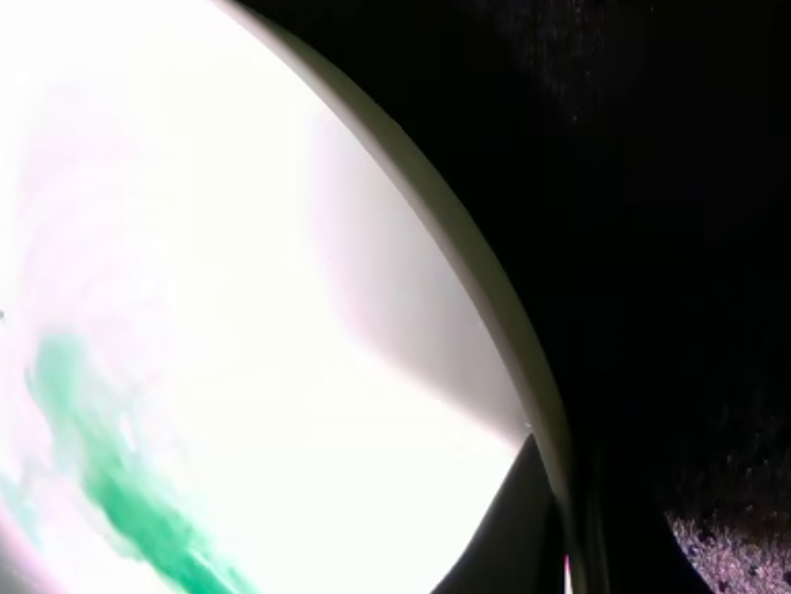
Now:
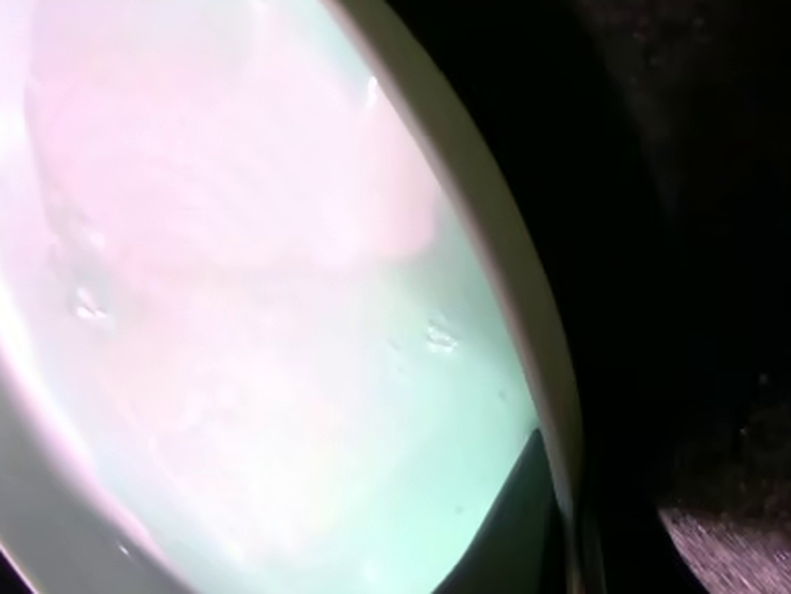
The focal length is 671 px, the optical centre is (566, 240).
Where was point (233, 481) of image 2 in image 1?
out of view
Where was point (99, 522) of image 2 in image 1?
out of view
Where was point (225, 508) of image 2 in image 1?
out of view
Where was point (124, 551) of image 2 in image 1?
out of view
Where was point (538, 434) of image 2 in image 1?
on the gripper
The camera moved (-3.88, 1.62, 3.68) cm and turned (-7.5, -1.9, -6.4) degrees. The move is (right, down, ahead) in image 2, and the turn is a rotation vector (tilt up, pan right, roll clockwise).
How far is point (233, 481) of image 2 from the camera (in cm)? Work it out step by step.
In image 1: out of view, so can't triangulate
Depth by eye ≈ 14.4 cm
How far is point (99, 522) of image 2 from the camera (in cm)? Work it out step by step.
In image 1: out of view, so can't triangulate
Depth by eye ≈ 16.7 cm
